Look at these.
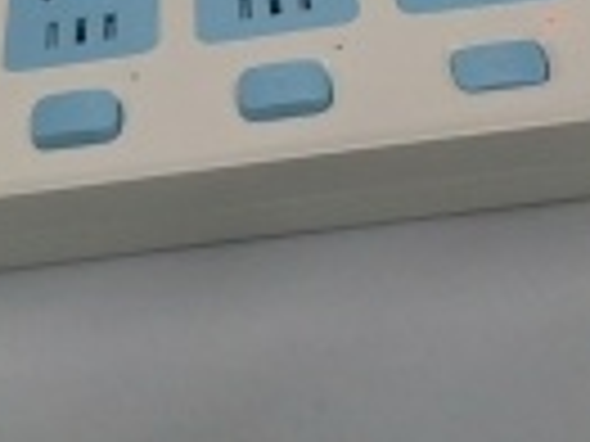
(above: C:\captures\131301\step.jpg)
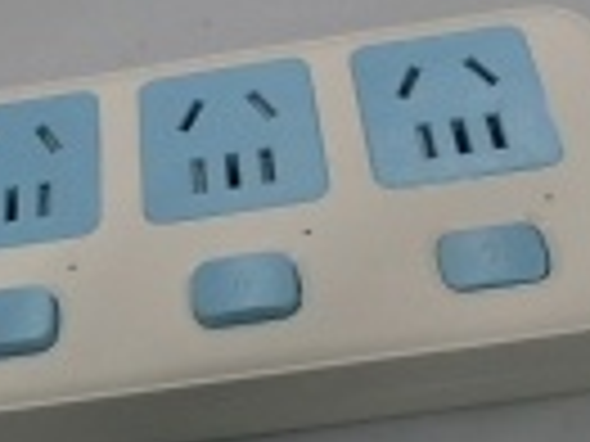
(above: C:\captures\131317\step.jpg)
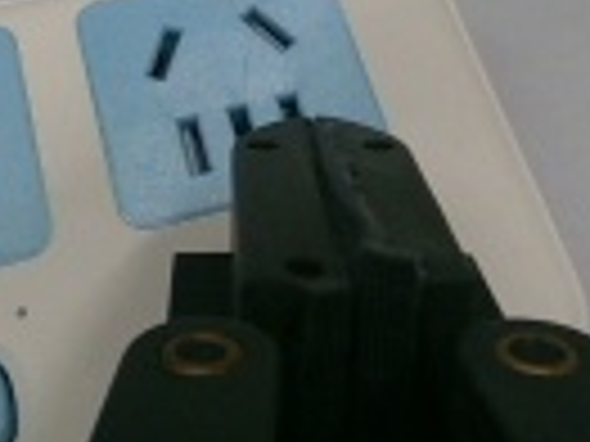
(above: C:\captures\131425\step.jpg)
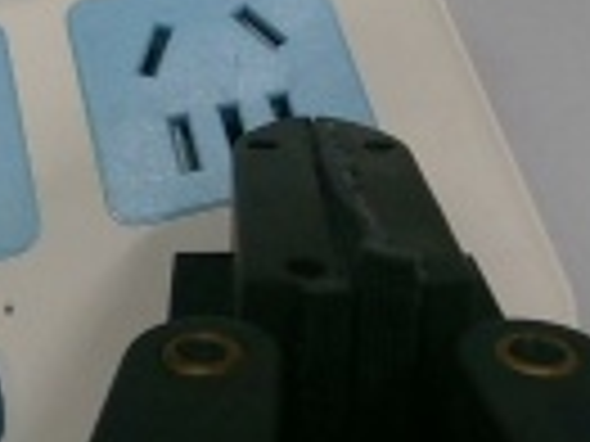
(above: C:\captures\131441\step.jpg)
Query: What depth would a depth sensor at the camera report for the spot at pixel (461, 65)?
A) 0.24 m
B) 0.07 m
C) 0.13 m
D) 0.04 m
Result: C
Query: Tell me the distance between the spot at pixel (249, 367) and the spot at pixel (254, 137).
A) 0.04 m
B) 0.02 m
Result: A
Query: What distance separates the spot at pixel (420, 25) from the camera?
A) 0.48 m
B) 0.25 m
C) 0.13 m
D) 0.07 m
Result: C
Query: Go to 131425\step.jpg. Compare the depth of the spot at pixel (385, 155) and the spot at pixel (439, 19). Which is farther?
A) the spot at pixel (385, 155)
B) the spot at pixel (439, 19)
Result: B
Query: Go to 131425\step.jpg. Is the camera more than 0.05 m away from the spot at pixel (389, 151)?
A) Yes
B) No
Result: A
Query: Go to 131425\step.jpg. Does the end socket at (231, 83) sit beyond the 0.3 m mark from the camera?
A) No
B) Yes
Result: A
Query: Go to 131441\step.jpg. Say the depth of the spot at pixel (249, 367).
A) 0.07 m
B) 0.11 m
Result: A
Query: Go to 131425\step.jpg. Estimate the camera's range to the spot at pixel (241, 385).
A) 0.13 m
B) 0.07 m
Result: B
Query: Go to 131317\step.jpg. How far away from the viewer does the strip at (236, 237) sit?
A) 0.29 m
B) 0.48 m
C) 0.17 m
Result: C
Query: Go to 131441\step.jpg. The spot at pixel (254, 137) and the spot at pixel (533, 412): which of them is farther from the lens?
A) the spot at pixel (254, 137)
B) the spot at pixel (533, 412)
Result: A
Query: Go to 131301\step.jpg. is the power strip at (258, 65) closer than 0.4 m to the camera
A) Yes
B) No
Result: A
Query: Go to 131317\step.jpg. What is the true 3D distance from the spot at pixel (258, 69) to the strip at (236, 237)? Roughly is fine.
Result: 0.04 m
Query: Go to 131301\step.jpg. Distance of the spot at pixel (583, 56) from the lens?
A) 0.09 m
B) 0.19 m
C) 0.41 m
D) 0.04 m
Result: B
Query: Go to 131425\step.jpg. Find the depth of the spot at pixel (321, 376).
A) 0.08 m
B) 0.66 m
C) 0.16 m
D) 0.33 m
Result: A
